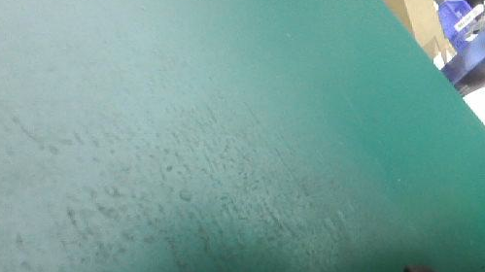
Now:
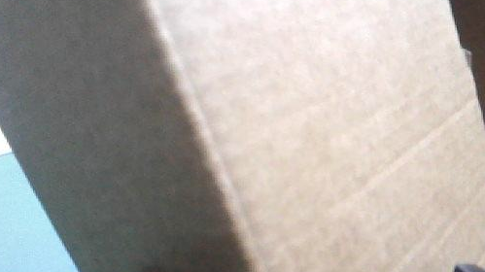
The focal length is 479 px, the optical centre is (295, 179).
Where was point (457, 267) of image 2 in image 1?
on the gripper
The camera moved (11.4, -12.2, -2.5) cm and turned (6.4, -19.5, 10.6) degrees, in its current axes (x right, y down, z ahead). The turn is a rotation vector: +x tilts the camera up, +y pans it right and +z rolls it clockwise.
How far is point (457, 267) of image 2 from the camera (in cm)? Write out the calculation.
In image 1: it moves with the camera, so can't triangulate
Estimated depth: about 11.4 cm
